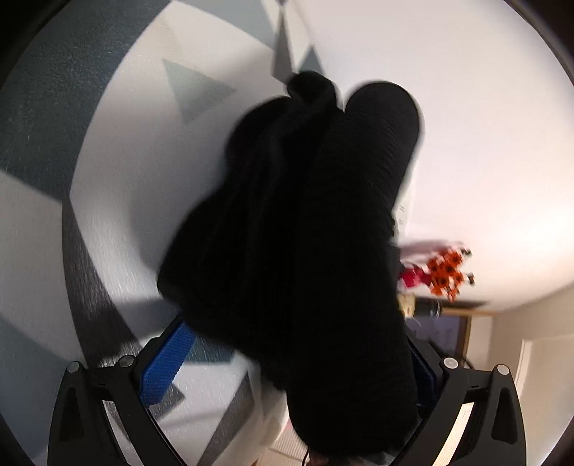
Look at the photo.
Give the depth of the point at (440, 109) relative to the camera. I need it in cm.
27.0 cm

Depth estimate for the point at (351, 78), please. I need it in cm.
28.8 cm

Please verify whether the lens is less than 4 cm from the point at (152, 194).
no

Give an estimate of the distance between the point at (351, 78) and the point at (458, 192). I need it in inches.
15.8 in

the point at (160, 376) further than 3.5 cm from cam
yes

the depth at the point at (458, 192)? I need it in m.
0.435 m

